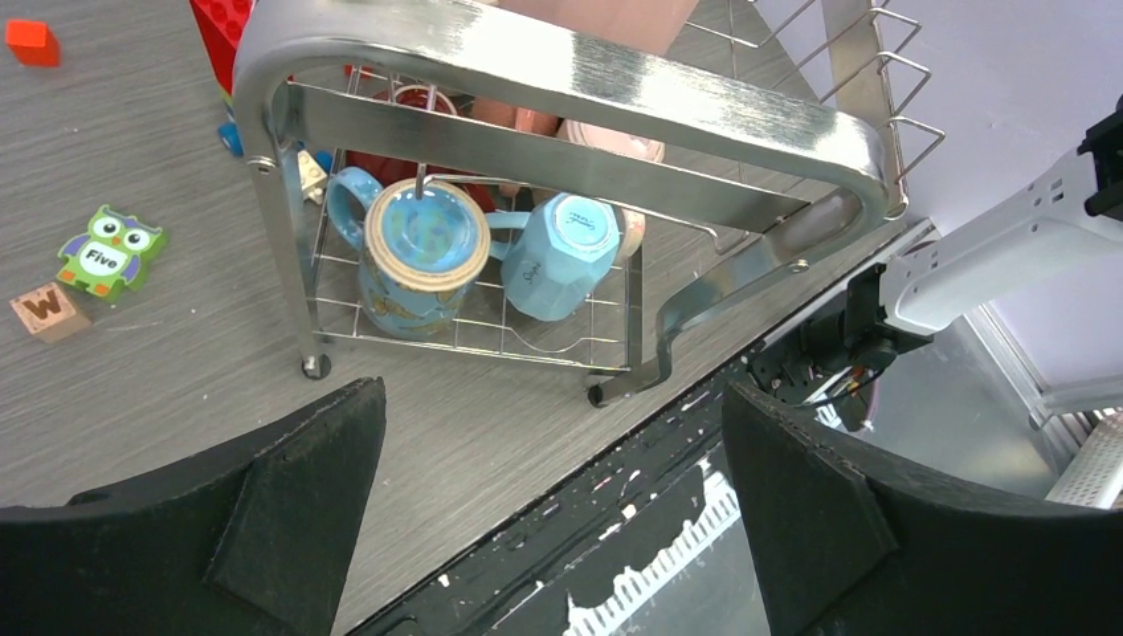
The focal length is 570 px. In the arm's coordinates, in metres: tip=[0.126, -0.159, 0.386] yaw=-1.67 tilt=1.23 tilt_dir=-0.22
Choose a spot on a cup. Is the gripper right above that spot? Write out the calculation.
Cup: at (559, 257)
Going straight down, the gripper lands at: (413, 481)
Error right in the picture ≈ 0.078 m
Error up in the picture ≈ 0.153 m
Picture right, in the arm's axes = (cos(yaw), sin(yaw)) = (cos(-1.67), sin(-1.67)) = (-0.099, -0.995)
Picture up, in the arm's axes = (-sin(yaw), cos(yaw)) = (0.995, -0.099)
Move = error right × picture right + error up × picture up = 0.078 × (-0.099, -0.995) + 0.153 × (0.995, -0.099) = (0.145, -0.093) m
Target = tip + move = (0.126, -0.159) + (0.145, -0.093) = (0.271, -0.252) m
Length of the move = √(0.145² + (-0.093)²) = 0.172 m
Lined up (within 0.02 m)? 0.172 ≥ 0.02, so no
